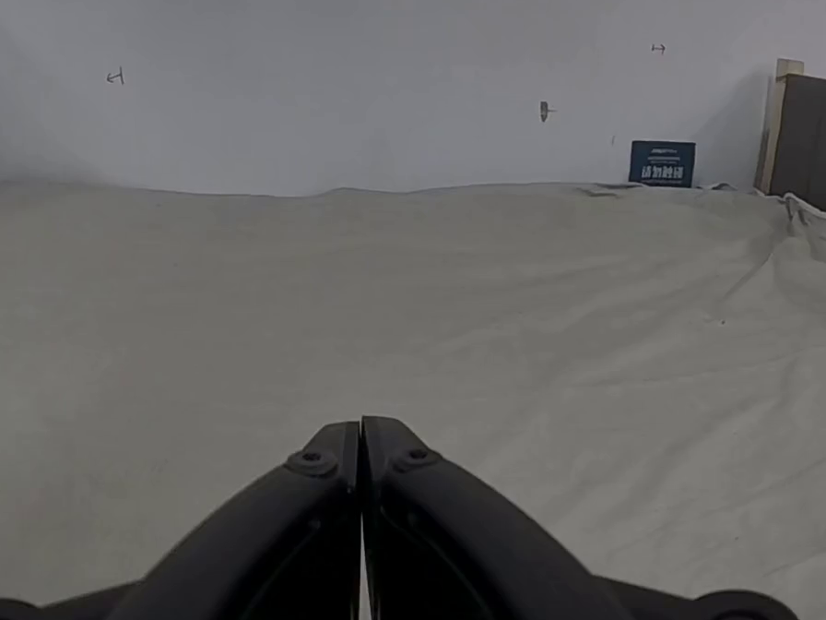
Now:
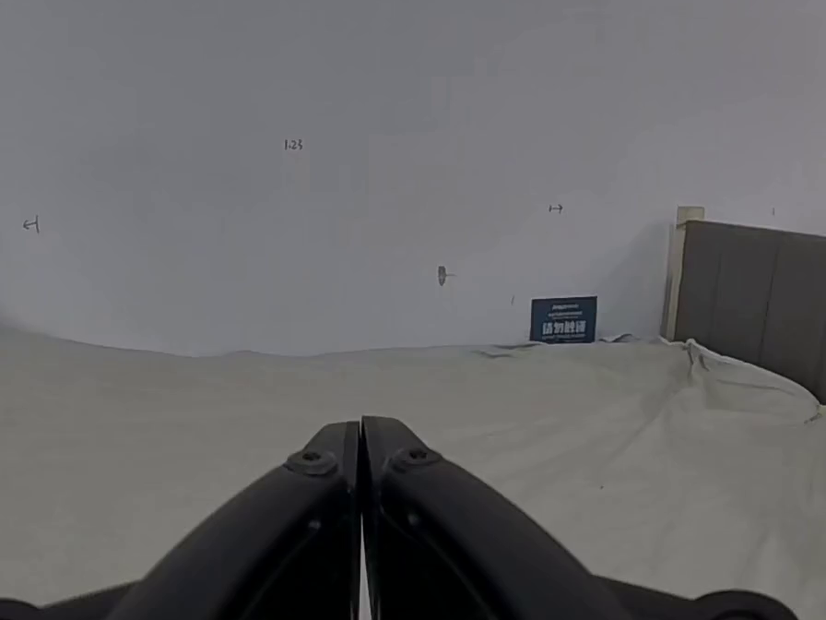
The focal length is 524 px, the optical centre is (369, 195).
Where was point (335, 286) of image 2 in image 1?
[434, 120]
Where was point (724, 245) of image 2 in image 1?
[824, 101]
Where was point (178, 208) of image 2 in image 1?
[270, 46]
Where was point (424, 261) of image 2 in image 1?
[525, 96]
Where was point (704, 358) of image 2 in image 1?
[803, 212]
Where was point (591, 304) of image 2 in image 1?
[689, 150]
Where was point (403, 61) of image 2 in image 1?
out of view
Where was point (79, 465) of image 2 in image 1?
[191, 304]
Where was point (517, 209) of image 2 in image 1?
[619, 47]
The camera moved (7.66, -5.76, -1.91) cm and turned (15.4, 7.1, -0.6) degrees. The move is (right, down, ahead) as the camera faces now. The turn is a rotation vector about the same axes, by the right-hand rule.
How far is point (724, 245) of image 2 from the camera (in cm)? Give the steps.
In image 1: (824, 101)
Lens distortion: too large to triangulate
Estimated depth ≈ 96.0 cm
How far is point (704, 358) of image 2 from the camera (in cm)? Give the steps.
In image 1: (803, 212)
Lens distortion: too large to triangulate
Estimated depth ≈ 86.8 cm
